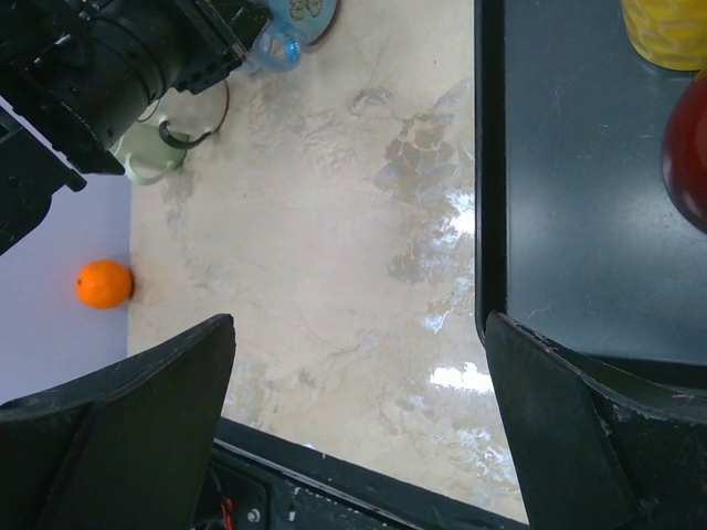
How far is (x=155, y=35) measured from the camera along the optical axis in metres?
0.28

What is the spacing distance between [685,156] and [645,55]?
80mm

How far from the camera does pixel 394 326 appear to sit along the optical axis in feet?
1.26

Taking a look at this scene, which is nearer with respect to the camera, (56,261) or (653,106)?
(653,106)

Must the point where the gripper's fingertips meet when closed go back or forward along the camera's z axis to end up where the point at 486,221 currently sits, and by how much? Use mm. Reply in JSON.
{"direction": "forward", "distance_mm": 167}

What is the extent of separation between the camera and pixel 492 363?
14.1cm

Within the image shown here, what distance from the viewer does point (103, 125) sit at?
254mm

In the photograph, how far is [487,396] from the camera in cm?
33.1

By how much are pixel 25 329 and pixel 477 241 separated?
0.64m

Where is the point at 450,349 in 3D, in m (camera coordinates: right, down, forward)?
(0.071, 0.063, 0.351)

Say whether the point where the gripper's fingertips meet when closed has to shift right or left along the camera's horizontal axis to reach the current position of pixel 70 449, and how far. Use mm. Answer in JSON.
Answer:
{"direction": "left", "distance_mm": 44}

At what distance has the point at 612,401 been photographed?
0.07m

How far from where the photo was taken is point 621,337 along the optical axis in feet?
0.91

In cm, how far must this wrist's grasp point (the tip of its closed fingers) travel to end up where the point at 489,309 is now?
19.1

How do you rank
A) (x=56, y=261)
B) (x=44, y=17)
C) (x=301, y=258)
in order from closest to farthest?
(x=44, y=17)
(x=301, y=258)
(x=56, y=261)

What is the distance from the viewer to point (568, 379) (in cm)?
8.8

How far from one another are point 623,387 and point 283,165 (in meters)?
0.44

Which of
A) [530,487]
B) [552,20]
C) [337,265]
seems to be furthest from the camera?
[337,265]

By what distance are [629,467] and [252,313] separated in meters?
0.47

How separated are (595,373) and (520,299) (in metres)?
0.23

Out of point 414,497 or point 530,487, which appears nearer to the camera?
point 530,487

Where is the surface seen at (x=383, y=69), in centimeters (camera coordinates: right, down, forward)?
(2.0, -18.6, 39.7)

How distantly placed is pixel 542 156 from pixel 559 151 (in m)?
0.01

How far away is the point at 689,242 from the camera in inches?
10.11

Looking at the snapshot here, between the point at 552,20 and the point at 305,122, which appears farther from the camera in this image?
the point at 305,122

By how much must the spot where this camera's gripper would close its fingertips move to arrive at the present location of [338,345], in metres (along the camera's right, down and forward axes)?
(-0.022, 0.053, 0.274)

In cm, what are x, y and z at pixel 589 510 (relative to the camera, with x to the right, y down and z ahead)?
(4.3, 4.5, 8.1)
